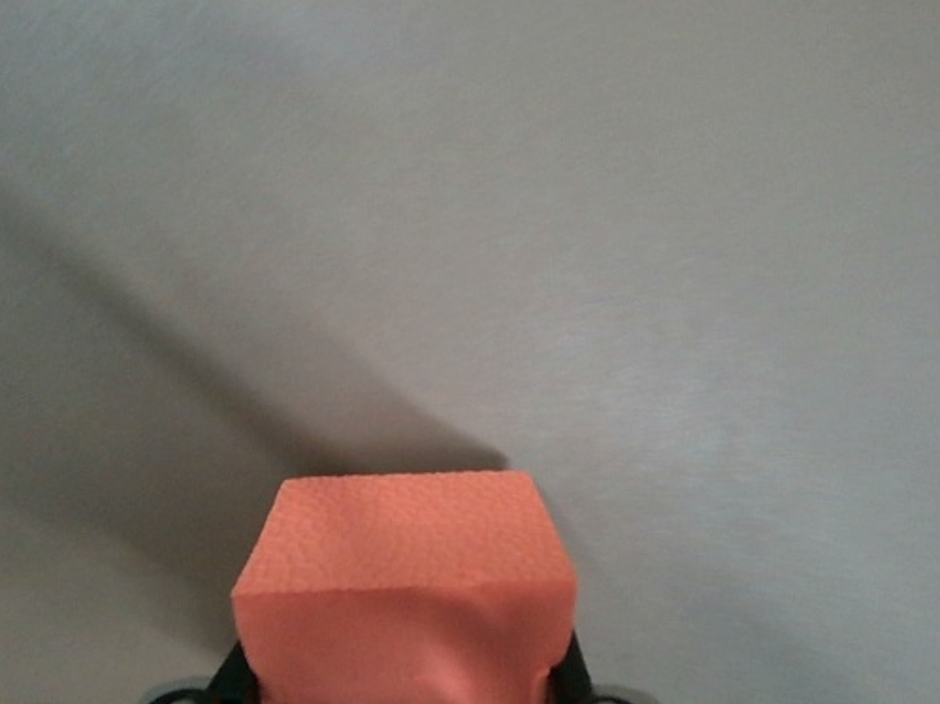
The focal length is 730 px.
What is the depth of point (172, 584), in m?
0.18
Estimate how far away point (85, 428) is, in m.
0.17
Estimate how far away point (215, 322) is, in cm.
17.0
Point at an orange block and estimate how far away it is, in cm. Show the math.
Pixel: (405, 601)
Opposite edges: (247, 656), (560, 656)
Size in the image = 560 - 247 = 313 px
Real size ≈ 5.4 cm
Depth = focal length * real size / size in the image = 730 * 5.4 / 313 = 12.6 cm
